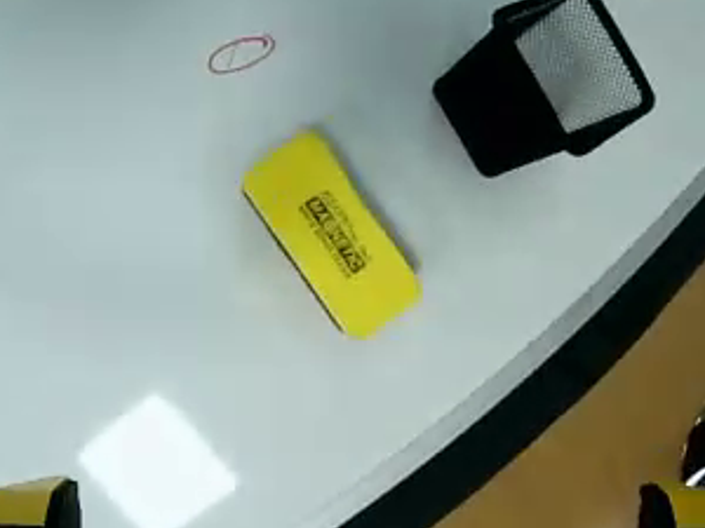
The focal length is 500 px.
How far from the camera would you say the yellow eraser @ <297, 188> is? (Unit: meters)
Looks like 0.257 m.
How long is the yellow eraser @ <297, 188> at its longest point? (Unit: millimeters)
Maybe 109 mm.
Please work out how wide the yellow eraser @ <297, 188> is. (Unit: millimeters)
It's about 48 mm across.
